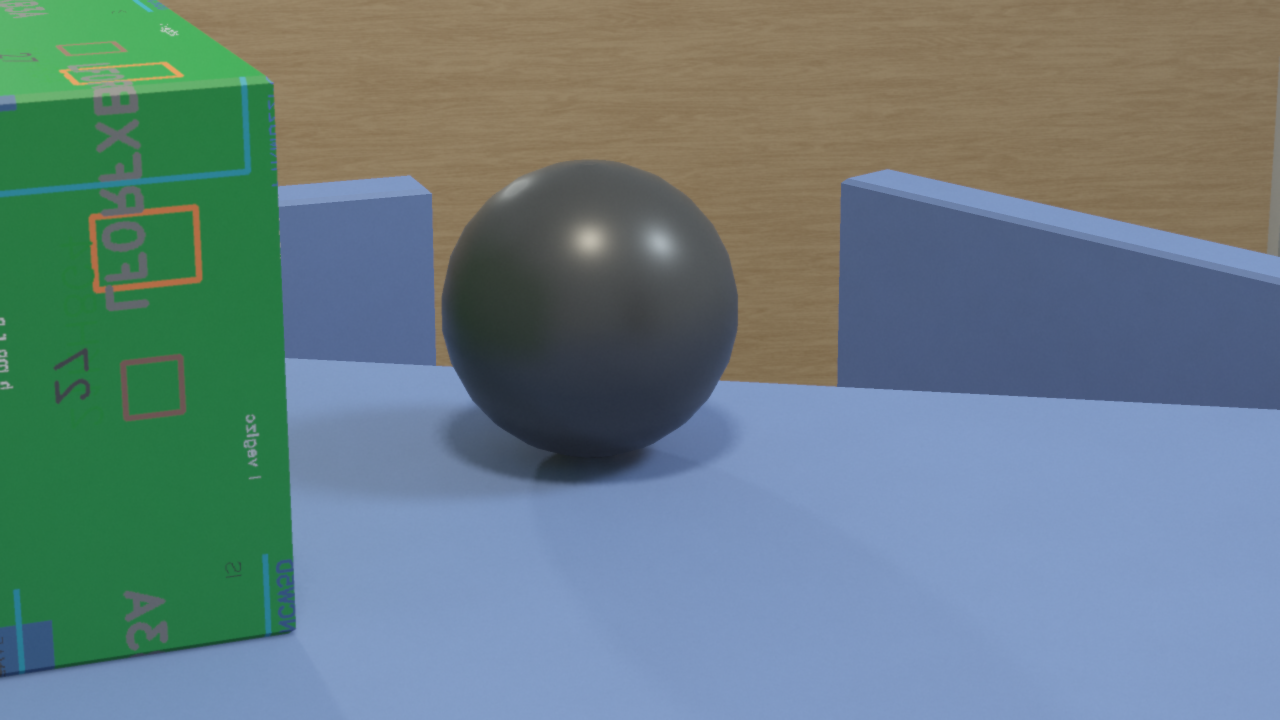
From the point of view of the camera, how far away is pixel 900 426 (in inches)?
16.59

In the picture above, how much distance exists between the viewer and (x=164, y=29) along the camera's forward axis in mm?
353

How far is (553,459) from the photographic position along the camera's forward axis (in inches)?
16.04

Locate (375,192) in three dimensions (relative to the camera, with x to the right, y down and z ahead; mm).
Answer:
(-53, -34, 565)

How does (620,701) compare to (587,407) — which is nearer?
(620,701)

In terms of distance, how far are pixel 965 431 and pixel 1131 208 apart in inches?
168.33

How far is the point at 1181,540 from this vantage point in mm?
375

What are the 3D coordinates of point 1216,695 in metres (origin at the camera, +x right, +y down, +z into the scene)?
(0.067, 0.039, 0.326)

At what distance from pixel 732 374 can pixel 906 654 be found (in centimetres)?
426.6

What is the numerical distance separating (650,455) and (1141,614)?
87 mm

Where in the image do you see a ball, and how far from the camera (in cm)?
(589,308), 38.4 cm

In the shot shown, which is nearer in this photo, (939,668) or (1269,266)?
(939,668)

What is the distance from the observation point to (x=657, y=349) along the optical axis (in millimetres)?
387

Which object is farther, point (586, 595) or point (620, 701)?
point (586, 595)

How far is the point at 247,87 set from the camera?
12.73 inches

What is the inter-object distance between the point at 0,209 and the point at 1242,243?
14.706ft

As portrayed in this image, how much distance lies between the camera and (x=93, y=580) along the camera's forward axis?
33.2 centimetres

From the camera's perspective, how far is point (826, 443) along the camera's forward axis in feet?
1.36
